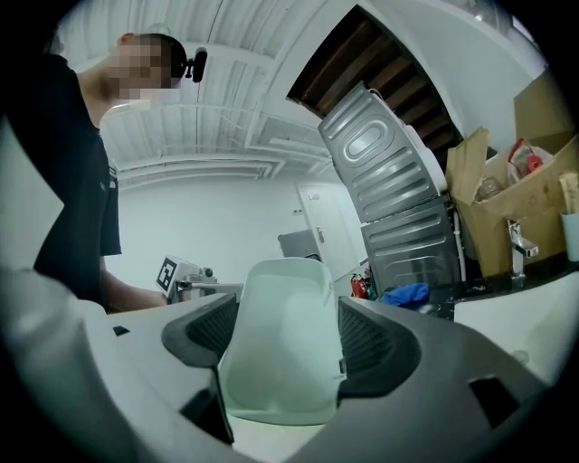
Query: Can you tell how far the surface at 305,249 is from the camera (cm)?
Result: 212.7 cm.
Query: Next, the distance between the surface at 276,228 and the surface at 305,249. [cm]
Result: 57.3 cm.
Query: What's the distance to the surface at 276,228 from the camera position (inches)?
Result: 86.8 in.
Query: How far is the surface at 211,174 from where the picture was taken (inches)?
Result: 70.2 in.
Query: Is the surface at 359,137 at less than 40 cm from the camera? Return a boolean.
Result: False
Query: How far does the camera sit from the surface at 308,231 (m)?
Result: 2.276 m.
